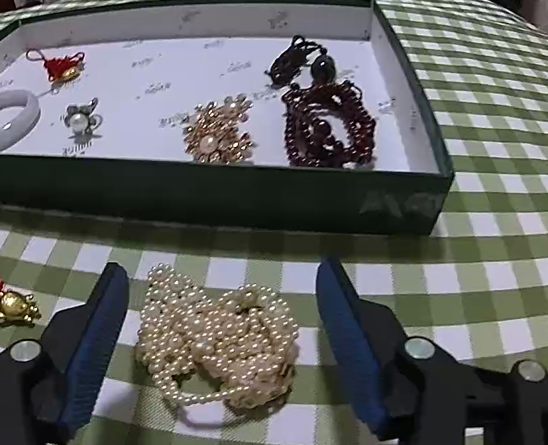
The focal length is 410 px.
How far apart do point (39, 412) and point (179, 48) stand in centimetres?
29.6

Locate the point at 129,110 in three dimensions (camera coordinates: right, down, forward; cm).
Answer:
(-9.0, -6.9, 23.5)

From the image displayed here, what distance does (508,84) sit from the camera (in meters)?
0.27

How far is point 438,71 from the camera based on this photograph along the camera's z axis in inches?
10.86

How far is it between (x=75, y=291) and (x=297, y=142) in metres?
0.13

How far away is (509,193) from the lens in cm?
18.7

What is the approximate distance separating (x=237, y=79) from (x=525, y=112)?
0.21 m

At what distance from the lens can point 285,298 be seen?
151 mm

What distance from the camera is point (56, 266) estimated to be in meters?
0.16

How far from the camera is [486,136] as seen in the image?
0.22 m

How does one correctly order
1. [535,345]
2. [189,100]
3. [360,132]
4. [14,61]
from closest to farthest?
[535,345] → [360,132] → [189,100] → [14,61]

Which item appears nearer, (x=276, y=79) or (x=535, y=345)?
(x=535, y=345)

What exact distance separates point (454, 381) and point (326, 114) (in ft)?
0.60

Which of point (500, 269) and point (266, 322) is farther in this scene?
point (500, 269)

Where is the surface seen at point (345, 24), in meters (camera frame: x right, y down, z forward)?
(0.062, -0.156, 0.296)

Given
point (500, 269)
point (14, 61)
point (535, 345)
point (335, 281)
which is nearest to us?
point (335, 281)

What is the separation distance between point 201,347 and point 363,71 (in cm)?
22.0

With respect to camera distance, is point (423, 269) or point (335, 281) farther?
point (423, 269)

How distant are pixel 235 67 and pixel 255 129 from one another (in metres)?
0.08

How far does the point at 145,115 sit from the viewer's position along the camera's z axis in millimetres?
231

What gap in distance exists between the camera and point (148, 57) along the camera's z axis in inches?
11.27

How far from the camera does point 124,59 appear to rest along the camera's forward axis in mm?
287

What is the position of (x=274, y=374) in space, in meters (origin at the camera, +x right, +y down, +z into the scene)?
(0.001, 0.047, 0.120)
